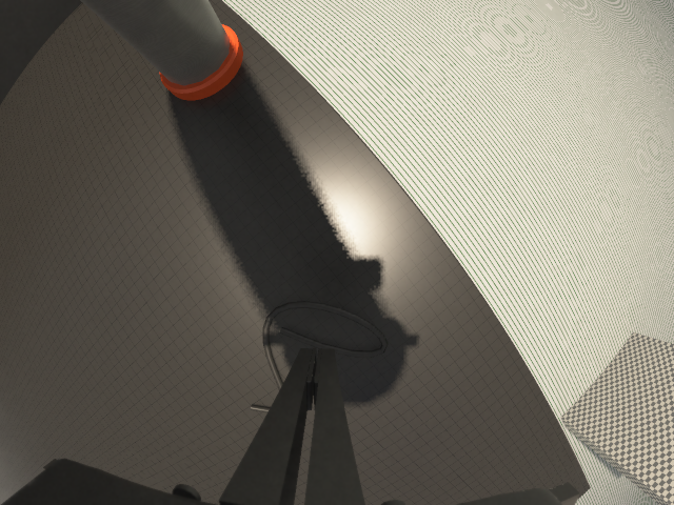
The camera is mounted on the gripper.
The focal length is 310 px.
Q: i need the depth for the point at column 44, row 117
A: 269 millimetres
Q: Compute the depth of the point at column 239, row 295 in camera coordinates.
A: 265 millimetres
Q: Estimate how far from the lens the point at column 348, row 327 is.
A: 263 millimetres
Q: Need depth of the point at column 321, row 137 from the camera.
A: 262 millimetres
Q: Give the depth of the point at column 612, row 237 relative to the camera.
A: 968 millimetres
Q: Along the optical axis, what's the offset from the point at column 124, row 102 to the point at column 667, row 156?
A: 683 millimetres
Q: Report the point-to-point distance between the point at column 667, row 156 and the point at column 239, row 295.
A: 2131 millimetres
